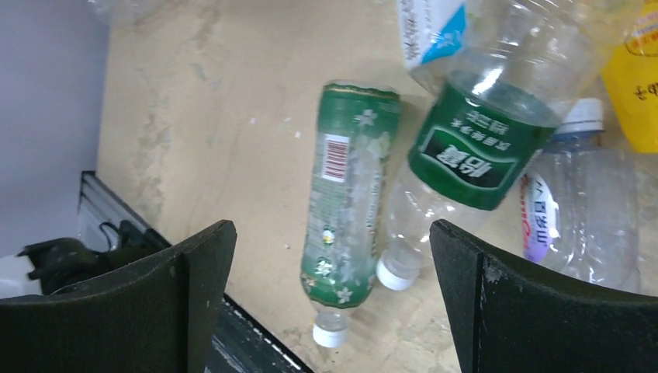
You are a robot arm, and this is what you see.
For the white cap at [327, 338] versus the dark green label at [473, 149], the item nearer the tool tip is the dark green label.
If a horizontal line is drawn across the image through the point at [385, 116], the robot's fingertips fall below it.
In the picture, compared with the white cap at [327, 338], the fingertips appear higher.
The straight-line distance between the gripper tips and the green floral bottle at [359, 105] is 118 mm.
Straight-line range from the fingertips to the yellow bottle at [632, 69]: 172 mm.
